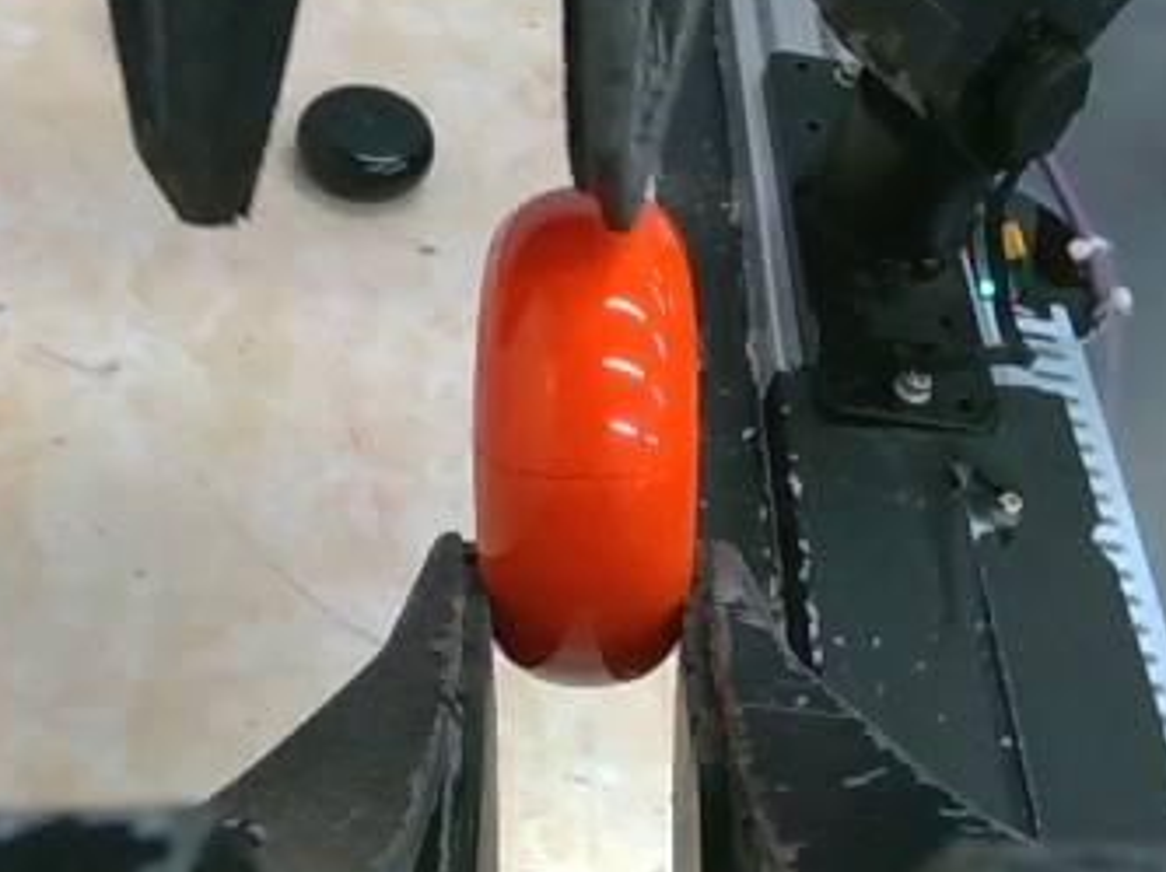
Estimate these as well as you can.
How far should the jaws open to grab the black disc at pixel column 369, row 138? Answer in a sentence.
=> Edge to edge, the black disc at pixel column 369, row 138 spans 4.6cm.
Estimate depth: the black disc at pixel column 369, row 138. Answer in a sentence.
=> Relative to the camera, the black disc at pixel column 369, row 138 sits at a depth of 47.9cm.
